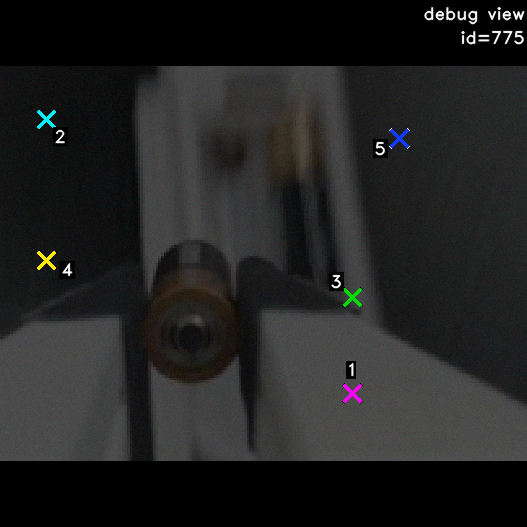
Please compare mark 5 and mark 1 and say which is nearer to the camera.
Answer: mark 1
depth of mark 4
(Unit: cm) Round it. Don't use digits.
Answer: twenty-eight centimetres
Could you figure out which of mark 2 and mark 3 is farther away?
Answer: mark 2
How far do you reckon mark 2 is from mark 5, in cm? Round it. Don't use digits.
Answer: ten centimetres
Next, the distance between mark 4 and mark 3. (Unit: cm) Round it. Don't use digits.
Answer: eight centimetres
